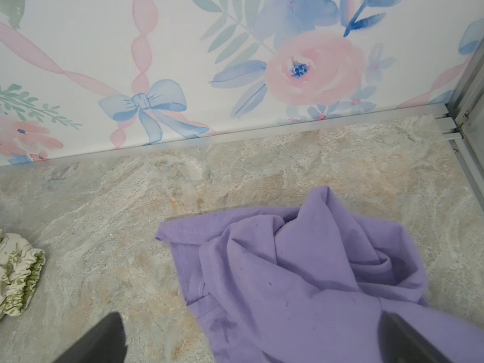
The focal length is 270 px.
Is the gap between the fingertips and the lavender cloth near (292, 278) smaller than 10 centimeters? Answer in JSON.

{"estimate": false}

